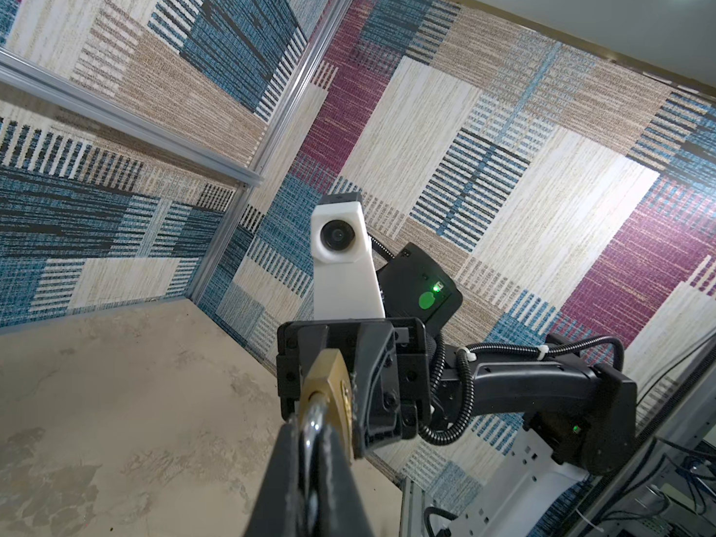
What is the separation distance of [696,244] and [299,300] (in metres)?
0.814

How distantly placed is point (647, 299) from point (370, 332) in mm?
757

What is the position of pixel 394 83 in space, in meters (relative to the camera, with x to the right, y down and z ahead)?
(0.080, -0.415, 0.785)

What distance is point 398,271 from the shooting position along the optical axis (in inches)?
11.85

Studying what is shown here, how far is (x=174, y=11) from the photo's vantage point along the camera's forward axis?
0.462m

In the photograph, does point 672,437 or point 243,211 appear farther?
point 243,211

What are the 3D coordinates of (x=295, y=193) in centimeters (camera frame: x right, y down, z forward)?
(-17.3, -19.0, 85.9)

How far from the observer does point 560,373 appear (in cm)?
39.8

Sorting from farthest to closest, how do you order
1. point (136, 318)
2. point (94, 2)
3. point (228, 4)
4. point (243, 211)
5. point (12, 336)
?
1. point (243, 211)
2. point (136, 318)
3. point (228, 4)
4. point (12, 336)
5. point (94, 2)

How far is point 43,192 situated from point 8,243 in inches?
3.55

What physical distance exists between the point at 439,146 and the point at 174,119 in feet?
1.860

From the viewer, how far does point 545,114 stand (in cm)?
72.7

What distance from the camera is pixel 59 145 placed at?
425 mm

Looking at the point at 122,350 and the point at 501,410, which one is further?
the point at 122,350

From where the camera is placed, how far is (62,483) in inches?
14.17

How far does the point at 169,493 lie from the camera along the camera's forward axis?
436 millimetres

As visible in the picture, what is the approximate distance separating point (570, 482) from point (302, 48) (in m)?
0.905

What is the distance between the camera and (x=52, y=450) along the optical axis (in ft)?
1.245

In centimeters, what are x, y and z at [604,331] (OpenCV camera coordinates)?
(48.5, 11.5, 74.1)

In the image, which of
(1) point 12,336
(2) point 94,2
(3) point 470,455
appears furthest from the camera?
(3) point 470,455

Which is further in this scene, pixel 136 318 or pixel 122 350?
pixel 136 318

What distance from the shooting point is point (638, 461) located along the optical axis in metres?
0.714

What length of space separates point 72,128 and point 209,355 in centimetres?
49.8
